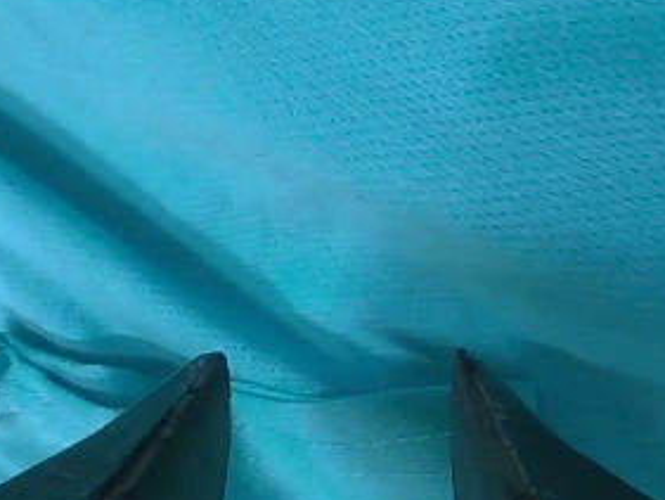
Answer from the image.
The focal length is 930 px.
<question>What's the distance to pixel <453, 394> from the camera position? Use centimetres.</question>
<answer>~15.0 centimetres</answer>
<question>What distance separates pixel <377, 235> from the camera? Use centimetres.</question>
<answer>~15.5 centimetres</answer>
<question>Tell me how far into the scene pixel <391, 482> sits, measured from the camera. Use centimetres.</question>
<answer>~17.2 centimetres</answer>
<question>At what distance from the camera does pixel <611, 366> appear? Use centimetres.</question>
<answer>~13.9 centimetres</answer>
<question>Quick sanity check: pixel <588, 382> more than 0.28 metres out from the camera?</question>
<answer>no</answer>
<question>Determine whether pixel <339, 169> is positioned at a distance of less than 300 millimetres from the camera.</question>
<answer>yes</answer>
